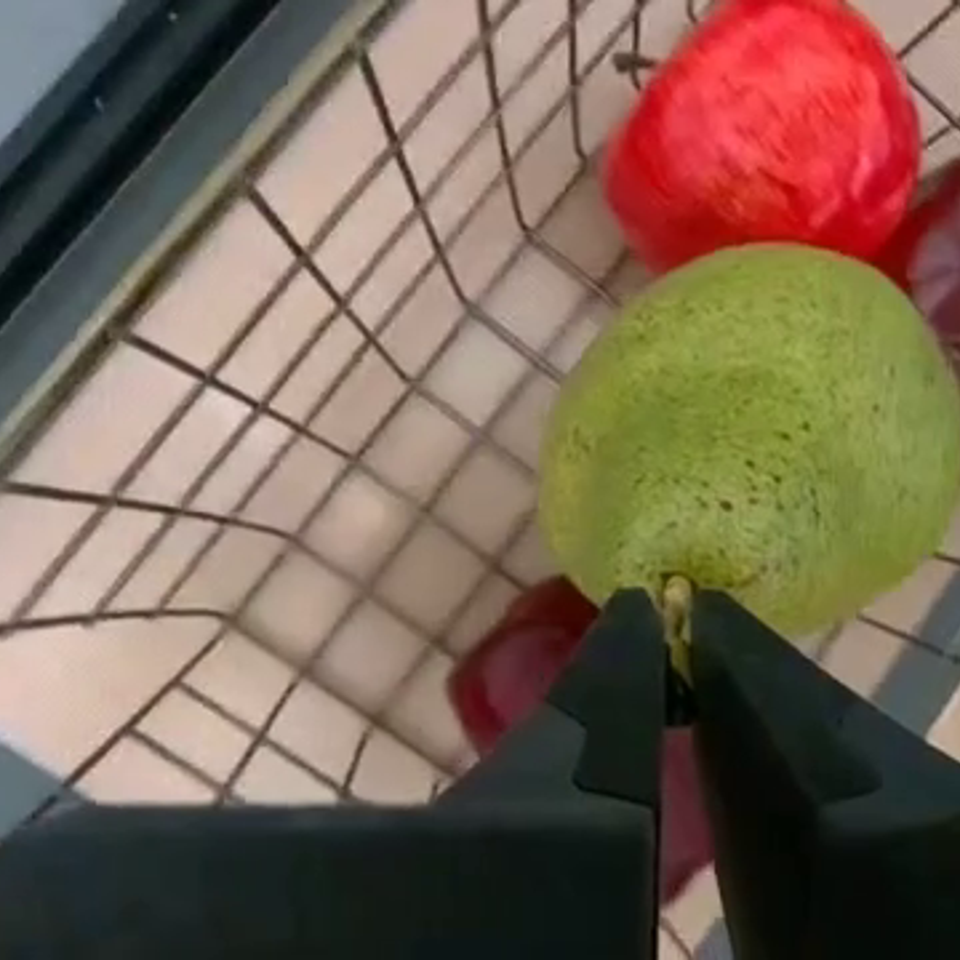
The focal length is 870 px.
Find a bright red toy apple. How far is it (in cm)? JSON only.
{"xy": [764, 132], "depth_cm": 19.6}
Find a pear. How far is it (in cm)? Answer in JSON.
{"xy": [750, 436], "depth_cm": 12.2}
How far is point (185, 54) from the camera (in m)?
0.224
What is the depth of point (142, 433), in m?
0.238
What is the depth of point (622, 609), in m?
0.100
